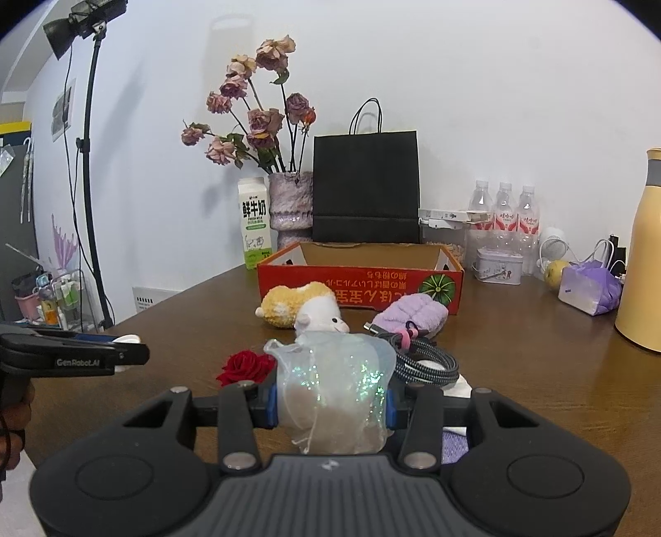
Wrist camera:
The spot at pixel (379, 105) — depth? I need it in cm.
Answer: About 68.5cm
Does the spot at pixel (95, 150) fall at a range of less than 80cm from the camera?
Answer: No
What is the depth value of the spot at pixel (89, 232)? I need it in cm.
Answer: About 69.0cm
